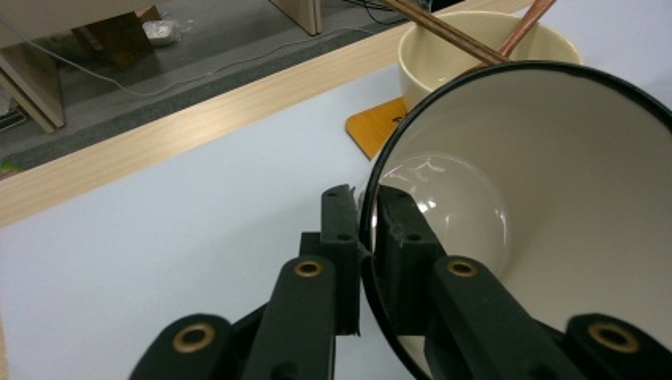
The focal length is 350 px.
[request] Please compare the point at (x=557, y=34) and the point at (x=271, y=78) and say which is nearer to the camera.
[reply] the point at (x=557, y=34)
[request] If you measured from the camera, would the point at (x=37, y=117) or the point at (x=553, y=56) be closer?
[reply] the point at (x=553, y=56)
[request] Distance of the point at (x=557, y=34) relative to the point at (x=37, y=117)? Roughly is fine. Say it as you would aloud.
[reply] one hundred sixty-five centimetres
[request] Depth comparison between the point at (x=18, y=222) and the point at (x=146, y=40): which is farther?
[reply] the point at (x=146, y=40)
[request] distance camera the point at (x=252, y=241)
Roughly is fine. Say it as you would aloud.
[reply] twenty-three centimetres
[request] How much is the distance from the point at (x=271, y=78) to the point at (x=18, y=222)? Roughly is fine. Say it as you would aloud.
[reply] twenty-six centimetres
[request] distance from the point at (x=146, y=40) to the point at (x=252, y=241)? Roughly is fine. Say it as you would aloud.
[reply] one hundred eighty-three centimetres
